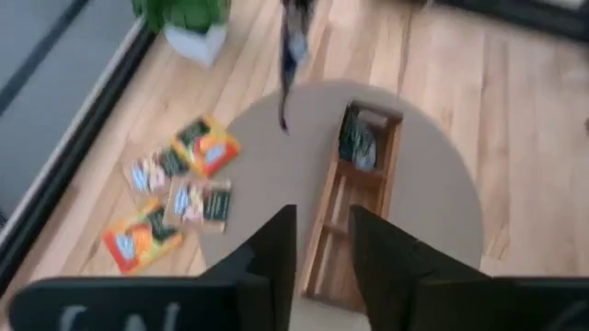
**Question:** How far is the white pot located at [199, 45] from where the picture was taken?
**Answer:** It's roughly 40.5 cm from the lens.

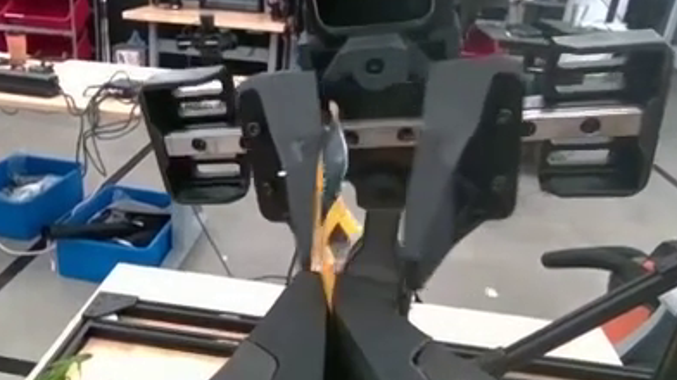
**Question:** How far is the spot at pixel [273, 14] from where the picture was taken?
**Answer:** It's roughly 459.1 cm from the lens.

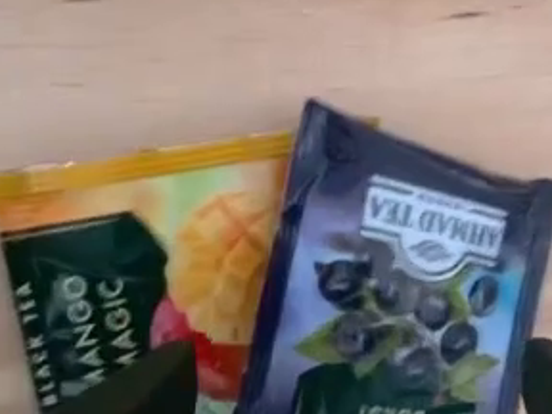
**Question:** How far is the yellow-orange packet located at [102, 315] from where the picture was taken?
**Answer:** It's roughly 12.1 cm from the lens.

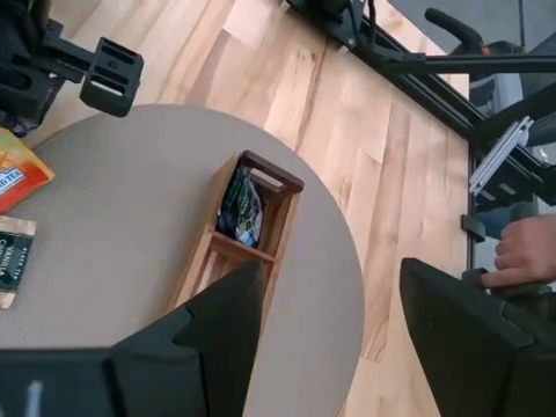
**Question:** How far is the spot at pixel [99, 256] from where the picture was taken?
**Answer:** It's roughly 32.4 cm from the lens.

